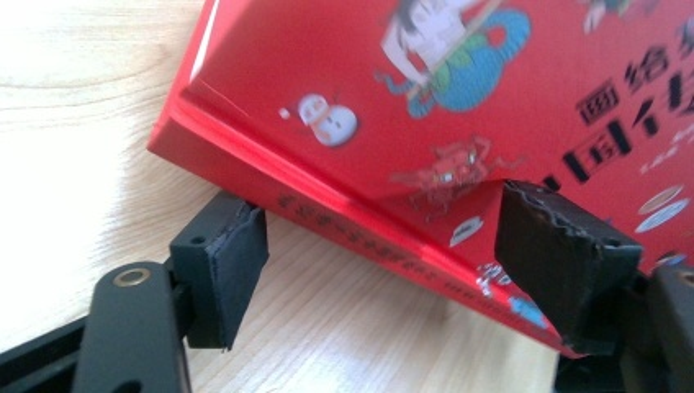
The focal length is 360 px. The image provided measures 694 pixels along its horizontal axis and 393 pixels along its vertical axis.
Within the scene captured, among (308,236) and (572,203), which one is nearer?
(572,203)

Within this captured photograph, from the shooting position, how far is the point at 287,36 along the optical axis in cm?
7.2

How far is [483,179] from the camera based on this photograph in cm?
10.0

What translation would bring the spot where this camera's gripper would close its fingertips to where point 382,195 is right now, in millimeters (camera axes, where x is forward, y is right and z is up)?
(-15, -1, 7)

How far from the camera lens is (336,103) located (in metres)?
0.081

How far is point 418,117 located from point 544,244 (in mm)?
42

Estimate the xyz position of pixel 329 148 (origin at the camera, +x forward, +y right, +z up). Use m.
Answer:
(0.087, -0.004, 0.012)

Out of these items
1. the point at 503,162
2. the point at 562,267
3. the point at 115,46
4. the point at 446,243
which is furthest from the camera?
the point at 115,46

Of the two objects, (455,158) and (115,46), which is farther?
(115,46)

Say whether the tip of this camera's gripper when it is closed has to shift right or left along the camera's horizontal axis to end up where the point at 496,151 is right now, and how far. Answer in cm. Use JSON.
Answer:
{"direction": "right", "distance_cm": 3.0}

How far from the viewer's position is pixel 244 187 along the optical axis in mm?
85

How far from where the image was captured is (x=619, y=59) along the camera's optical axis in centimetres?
8.3

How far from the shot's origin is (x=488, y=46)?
7.7 centimetres

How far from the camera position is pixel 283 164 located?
86 millimetres

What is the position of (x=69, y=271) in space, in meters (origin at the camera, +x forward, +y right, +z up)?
(0.123, -0.097, -0.026)

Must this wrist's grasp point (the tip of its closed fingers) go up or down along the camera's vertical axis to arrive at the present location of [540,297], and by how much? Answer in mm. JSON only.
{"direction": "down", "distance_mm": 18}

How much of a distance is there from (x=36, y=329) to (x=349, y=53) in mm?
129

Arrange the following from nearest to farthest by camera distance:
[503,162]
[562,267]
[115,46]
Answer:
[562,267] → [503,162] → [115,46]

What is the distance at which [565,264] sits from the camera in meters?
0.076

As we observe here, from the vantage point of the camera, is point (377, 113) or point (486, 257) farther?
point (486, 257)

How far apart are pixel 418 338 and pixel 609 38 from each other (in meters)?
0.189

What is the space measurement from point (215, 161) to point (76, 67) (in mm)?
121

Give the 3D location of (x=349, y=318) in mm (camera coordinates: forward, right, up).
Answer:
(193, 2, -67)

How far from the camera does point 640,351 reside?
0.065 meters

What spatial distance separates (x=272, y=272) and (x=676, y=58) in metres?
0.162

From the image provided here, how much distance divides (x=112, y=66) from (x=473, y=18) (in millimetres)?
161

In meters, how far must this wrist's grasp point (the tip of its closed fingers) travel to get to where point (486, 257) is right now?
0.050
